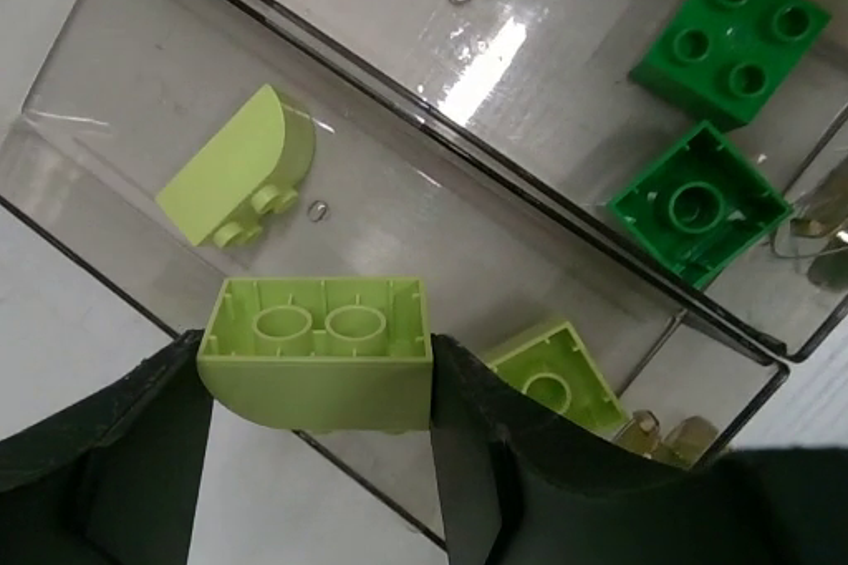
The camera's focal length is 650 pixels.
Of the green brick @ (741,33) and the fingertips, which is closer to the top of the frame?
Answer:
The green brick @ (741,33).
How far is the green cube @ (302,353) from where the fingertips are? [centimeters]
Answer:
1.2 centimeters.
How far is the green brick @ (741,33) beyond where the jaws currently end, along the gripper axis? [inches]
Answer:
2.6 inches.
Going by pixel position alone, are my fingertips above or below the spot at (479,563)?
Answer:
Above.
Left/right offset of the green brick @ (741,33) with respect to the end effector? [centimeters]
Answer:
Right 10.5 centimeters.
